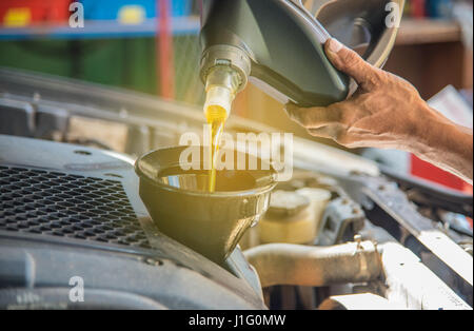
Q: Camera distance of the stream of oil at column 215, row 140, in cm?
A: Along the camera's viewing axis, the stream of oil at column 215, row 140 is 73.9 centimetres out.
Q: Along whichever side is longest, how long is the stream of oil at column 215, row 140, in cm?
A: Along its longest axis, the stream of oil at column 215, row 140 measures 8.5 centimetres.
